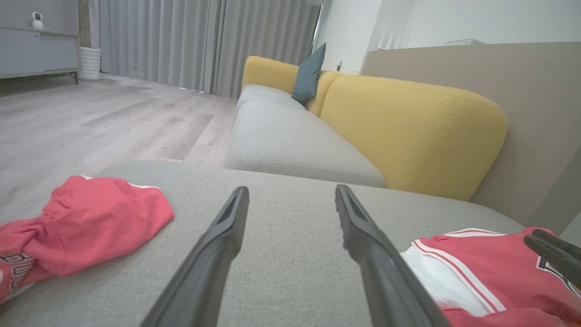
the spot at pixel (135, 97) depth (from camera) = 2.3 metres.
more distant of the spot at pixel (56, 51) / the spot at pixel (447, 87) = The spot at pixel (56, 51).
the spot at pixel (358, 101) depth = 1.2 metres.
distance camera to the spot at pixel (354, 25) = 2.1 metres.
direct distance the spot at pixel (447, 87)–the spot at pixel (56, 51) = 3.1 metres.
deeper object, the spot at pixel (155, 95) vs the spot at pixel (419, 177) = The spot at pixel (155, 95).
